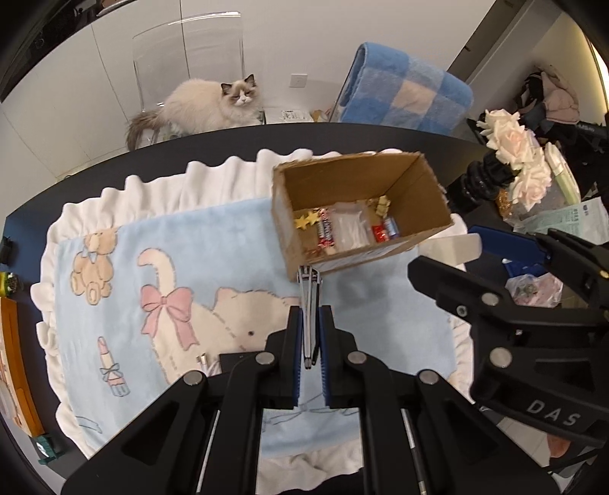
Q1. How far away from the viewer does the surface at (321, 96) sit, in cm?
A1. 114.3 centimeters

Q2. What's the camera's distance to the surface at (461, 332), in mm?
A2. 343 millimeters

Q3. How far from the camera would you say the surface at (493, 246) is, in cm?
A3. 12.0 centimeters

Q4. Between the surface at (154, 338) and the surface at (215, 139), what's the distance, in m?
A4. 0.361 meters

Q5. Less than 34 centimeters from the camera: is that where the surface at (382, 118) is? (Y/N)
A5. N

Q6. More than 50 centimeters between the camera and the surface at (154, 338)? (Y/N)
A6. N

